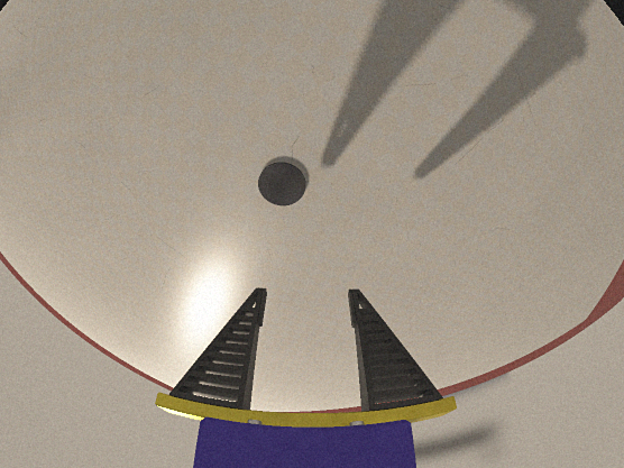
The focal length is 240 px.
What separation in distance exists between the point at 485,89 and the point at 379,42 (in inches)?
2.24

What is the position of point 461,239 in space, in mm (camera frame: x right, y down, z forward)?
(100, 2, 139)

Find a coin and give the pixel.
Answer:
[282,183]

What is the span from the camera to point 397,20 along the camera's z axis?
0.226 ft

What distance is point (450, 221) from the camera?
131 millimetres

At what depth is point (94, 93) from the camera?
0.080 meters

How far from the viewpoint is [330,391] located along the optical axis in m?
0.346

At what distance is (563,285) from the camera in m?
0.175

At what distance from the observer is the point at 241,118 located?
10.0 centimetres

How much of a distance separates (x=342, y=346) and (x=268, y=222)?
0.165 m

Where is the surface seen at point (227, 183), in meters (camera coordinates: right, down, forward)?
(-0.045, -0.027, 0.121)

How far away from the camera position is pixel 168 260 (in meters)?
0.159

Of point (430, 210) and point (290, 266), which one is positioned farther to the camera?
point (290, 266)

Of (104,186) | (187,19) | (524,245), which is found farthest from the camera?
(524,245)

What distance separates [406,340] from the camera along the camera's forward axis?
0.737ft

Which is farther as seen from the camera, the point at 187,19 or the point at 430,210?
the point at 430,210

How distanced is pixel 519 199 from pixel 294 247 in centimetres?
15.4

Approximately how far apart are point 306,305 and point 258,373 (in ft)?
0.633
